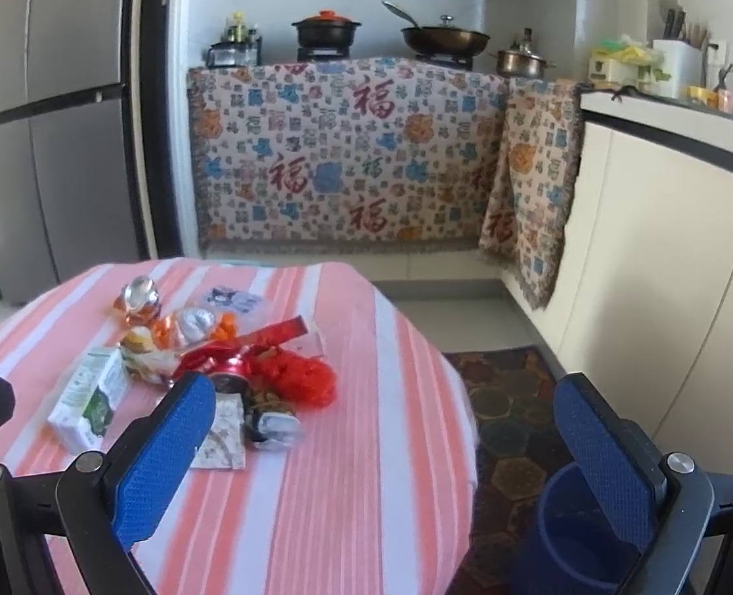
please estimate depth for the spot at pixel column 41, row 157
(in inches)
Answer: The range from the camera to the spot at pixel column 41, row 157 is 34.9 in.
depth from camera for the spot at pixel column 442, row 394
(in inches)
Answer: In this image, the depth of the spot at pixel column 442, row 394 is roughly 15.5 in.
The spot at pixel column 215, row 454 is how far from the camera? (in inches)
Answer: The depth of the spot at pixel column 215, row 454 is 11.9 in.
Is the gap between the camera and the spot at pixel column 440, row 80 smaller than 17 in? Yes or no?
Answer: no
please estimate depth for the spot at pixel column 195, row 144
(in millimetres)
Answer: Seen from the camera, the spot at pixel column 195, row 144 lies at a depth of 991 mm.
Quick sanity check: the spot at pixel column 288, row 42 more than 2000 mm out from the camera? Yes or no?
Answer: no
